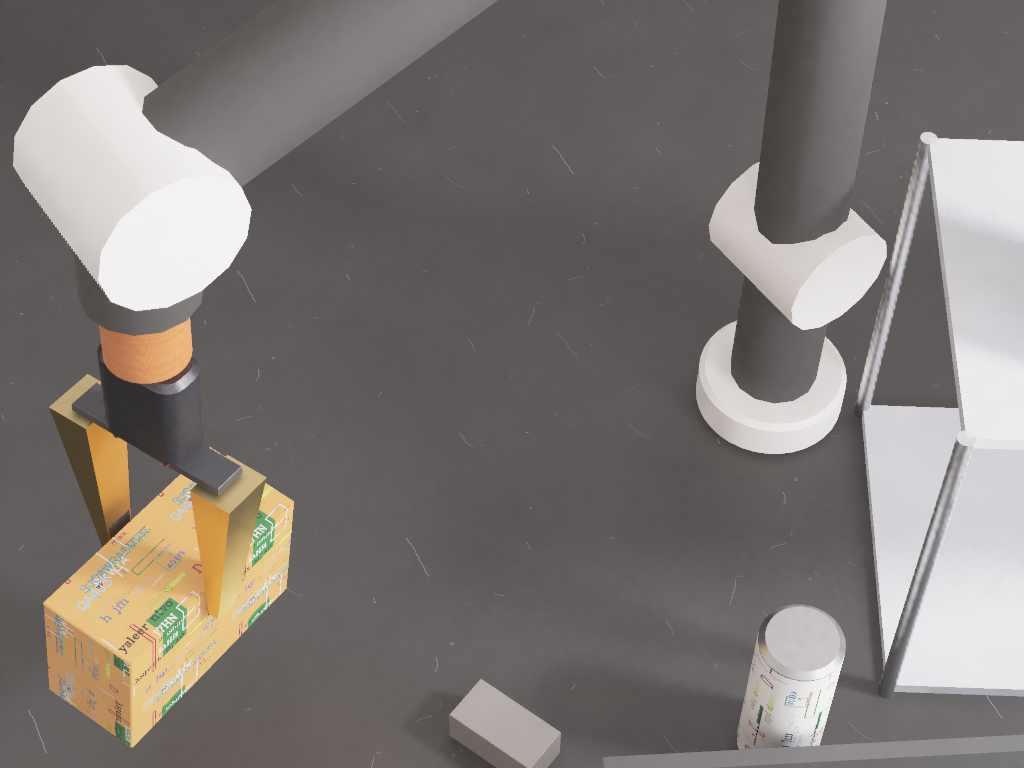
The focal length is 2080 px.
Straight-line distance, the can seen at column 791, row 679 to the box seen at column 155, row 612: 0.38 m.
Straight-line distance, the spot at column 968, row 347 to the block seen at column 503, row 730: 0.38 m.
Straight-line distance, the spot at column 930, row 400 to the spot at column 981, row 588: 0.17 m.
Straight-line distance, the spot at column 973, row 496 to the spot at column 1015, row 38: 0.49 m.
